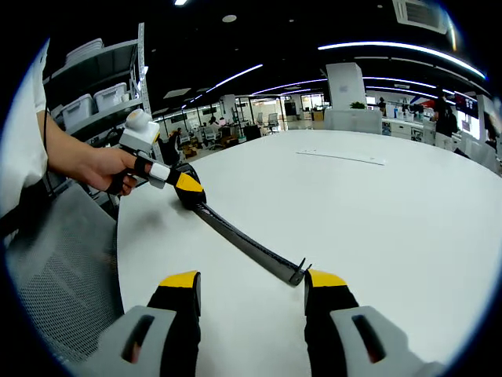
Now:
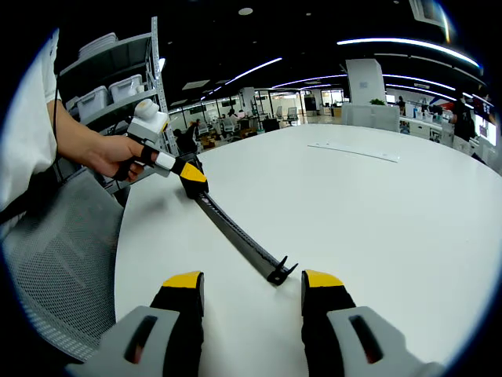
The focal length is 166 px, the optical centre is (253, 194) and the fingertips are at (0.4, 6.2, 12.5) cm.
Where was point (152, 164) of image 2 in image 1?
[146, 176]
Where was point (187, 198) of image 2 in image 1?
[184, 209]
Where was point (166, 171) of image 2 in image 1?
[161, 182]
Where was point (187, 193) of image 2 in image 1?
[184, 204]
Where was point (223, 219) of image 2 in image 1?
[229, 229]
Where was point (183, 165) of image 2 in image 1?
[179, 175]
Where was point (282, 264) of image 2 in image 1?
[300, 267]
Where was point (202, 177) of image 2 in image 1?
[199, 187]
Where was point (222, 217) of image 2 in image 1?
[227, 228]
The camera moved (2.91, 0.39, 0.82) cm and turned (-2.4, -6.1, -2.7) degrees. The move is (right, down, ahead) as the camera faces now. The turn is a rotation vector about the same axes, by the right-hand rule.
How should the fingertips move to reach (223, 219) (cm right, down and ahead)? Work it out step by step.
Match in image 1: (229, 229)
Lens distortion: small
With the camera's turn undone = (229, 229) rotated by (2.4, 6.1, 2.7) degrees = (246, 221)
Shift in x = 246 − 223 = 23 px
Pixels from centre = 246 − 253 = -7 px
Depth = (focal length × move right − pixels from centre × move ahead) / shift = (166 × 2.91 − (-7) × 0.82) / 23 = (483.06 − (-5.74)) / 23 = 488.8 / 23 = 21.3 cm
Right of the camera = (x − centre x) × depth / focal length = (223 − 253) × 21.3 / 166 = -3.8 cm
Down from the camera = (y − centre y) × depth / focal length = (219 − 194) × 21.3 / 166 = 3.2 cm
From the fingertips = (right, down, depth) − fingertips = (-3.8, 3.2, 21.3) − (0.4, 6.2, 12.5) = (-4.2, -3.0, 8.8) cm
Between the fingers? no
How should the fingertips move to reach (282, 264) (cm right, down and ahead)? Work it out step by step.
Match in image 1: (300, 267)
Lens distortion: too large to triangulate
Depth by eye ≈ 12.0 cm
Right of the camera ≈ 2.2 cm
Down from the camera ≈ 5.5 cm
From the fingertips = (right, down, depth) − fingertips = (2.2, 5.5, 12.0) − (0.4, 6.2, 12.5) = (1.8, -0.7, -0.5) cm
Between the fingers? yes
